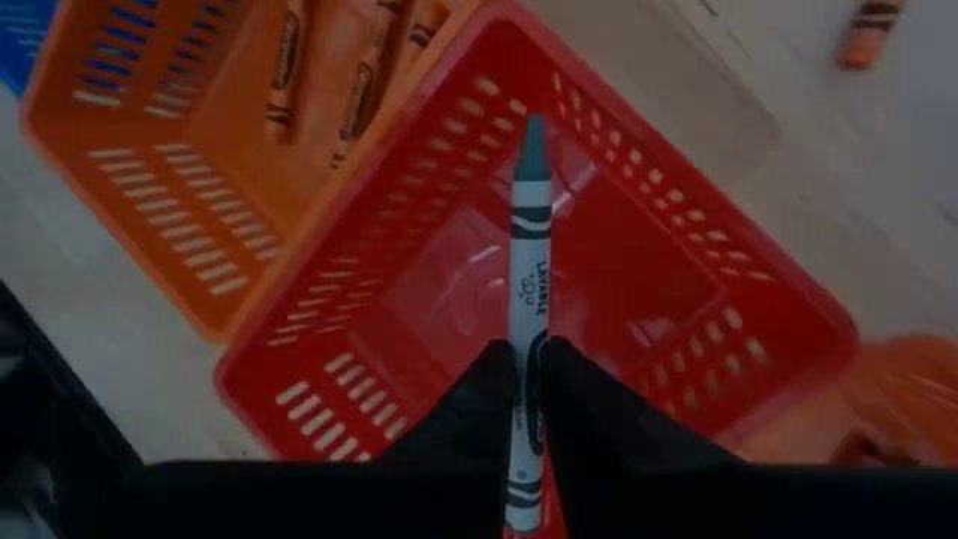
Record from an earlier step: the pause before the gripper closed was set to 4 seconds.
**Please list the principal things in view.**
Crayons, plastic baskets, gripper, tabletop

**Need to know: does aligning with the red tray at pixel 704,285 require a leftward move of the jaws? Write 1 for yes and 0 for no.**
0

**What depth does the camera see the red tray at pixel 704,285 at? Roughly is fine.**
around 15 cm

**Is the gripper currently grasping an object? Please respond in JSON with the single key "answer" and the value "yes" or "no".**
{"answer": "yes"}

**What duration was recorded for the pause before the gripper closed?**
4 seconds

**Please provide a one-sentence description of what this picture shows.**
A dark gripper holds a crayon with a white wrapper and a dark grey-green tip above a red plastic basket, beside an orange basket containing orange crayons.

